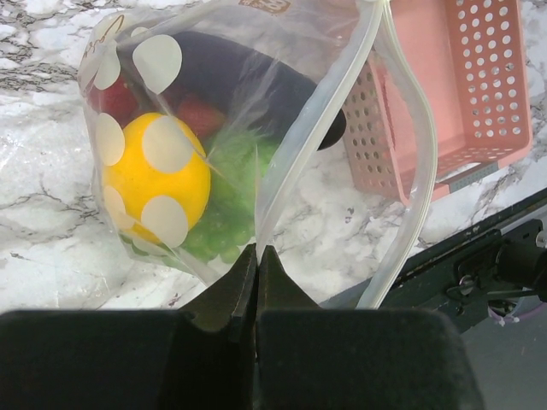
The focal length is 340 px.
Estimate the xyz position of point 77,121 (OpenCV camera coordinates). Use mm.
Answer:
(-169, -74, 281)

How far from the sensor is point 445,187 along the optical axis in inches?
13.53

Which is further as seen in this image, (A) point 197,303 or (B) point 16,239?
(B) point 16,239

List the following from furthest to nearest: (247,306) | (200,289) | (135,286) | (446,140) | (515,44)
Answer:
(446,140), (515,44), (200,289), (135,286), (247,306)

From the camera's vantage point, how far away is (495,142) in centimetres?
42.2

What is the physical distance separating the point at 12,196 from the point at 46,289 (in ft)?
0.271

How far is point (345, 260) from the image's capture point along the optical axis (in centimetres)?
40.8

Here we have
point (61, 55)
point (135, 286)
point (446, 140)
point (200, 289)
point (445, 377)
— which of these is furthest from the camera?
point (446, 140)

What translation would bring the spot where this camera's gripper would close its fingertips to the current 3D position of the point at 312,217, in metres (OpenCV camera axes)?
(0.048, -0.009, 0.233)

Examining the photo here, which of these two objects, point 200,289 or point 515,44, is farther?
point 515,44

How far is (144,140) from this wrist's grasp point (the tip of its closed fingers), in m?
0.101

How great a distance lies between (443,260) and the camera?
47.6cm

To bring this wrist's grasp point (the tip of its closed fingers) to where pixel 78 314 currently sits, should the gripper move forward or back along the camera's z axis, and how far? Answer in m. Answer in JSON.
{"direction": "back", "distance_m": 0.116}

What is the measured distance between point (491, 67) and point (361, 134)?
197 mm

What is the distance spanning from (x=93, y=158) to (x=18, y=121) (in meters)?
0.060

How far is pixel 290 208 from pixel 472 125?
0.914 feet

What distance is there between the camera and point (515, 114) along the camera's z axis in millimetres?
393

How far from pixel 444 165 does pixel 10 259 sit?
1.499 ft

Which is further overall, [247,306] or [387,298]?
[387,298]

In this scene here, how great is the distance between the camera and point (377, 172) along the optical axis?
1.132 feet

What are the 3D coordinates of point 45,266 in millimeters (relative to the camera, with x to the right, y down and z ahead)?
(-198, 49, 284)

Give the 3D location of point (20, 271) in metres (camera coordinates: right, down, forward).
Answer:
(-0.214, 0.052, 0.277)

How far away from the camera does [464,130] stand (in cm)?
45.3

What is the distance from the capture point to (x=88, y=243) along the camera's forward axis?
29.5cm

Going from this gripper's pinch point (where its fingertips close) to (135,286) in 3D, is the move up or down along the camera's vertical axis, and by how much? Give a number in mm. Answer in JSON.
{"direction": "down", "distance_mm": 54}

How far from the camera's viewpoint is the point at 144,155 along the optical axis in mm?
192
